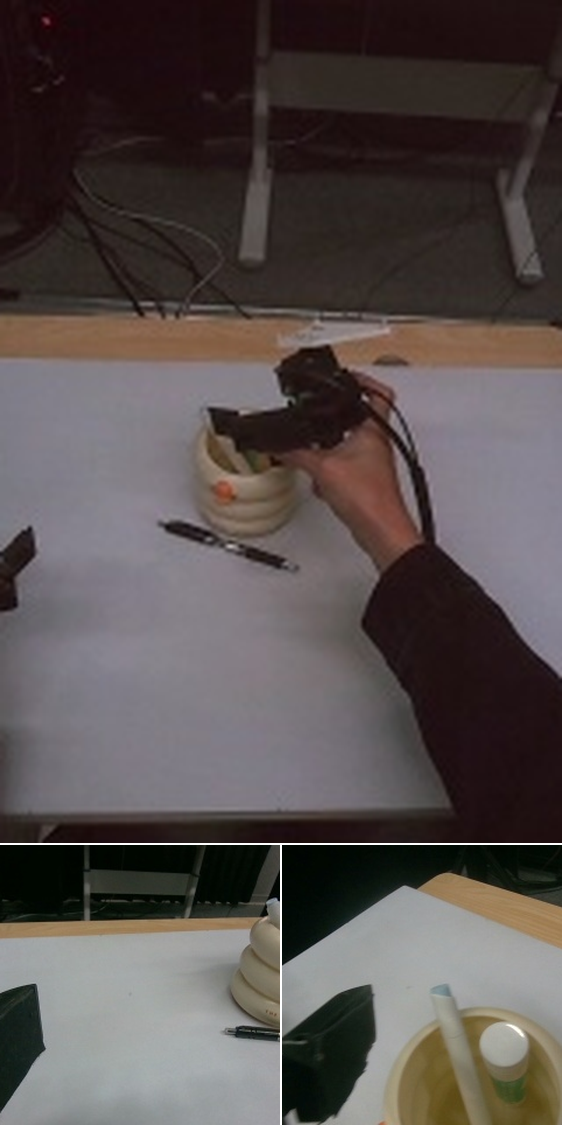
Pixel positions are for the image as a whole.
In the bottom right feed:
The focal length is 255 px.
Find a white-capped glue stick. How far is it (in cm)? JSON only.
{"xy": [506, 1064], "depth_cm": 12.5}
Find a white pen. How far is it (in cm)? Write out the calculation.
Pixel: (457, 1042)
Edges: (450, 1059), (471, 1052)
Apparent span = sqrt((471 - 450)^2 + (1059 - 1052)^2) = 22 px
Physical span ≈ 1.2 cm
Depth = focal length * physical span / apparent span = 255 * 1.2 / 22 = 13.9 cm
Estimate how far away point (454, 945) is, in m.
0.336
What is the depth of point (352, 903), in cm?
56.7
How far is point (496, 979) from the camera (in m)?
0.287
